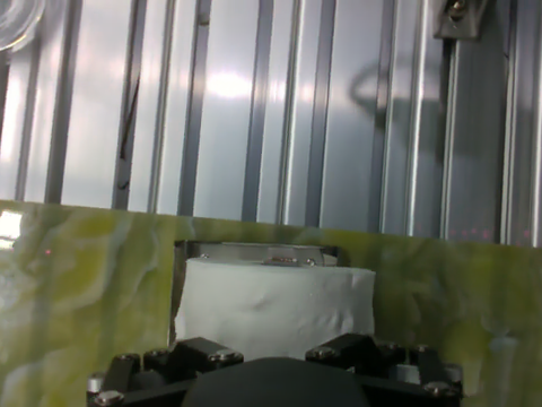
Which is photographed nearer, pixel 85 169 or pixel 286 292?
pixel 286 292

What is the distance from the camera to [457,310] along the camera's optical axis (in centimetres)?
31.5

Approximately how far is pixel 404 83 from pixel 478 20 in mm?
59

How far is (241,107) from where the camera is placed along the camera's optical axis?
0.322 metres

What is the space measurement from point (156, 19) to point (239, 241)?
5.87 inches

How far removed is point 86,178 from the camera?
0.316 meters

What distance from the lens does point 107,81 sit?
0.320 meters

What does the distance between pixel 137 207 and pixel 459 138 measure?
8.18 inches

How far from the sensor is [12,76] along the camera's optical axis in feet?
1.042

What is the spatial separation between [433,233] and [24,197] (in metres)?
0.252

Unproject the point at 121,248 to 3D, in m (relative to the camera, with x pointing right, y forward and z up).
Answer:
(-0.090, 0.311, -0.027)

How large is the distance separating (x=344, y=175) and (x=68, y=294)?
18.3 centimetres

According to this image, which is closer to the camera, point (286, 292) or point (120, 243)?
point (286, 292)

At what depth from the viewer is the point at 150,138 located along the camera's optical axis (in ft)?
1.046

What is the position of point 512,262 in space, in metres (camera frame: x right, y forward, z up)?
(0.151, 0.318, -0.037)

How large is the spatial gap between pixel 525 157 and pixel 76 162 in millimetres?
283

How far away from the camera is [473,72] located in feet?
1.075

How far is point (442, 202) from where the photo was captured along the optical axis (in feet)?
1.057

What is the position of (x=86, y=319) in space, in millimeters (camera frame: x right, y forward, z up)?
(-110, 308, -69)

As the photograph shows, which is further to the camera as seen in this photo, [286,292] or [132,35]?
[132,35]

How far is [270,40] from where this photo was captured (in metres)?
0.325
